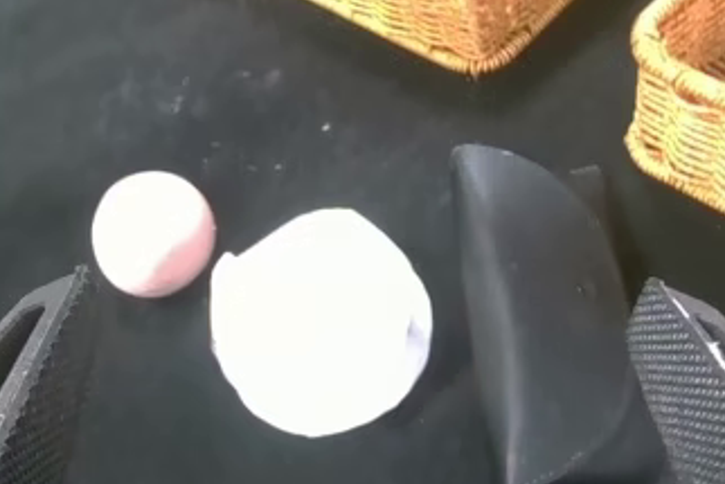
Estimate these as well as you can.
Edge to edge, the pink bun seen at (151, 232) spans 67 millimetres.
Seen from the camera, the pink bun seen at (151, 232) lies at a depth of 384 millimetres.
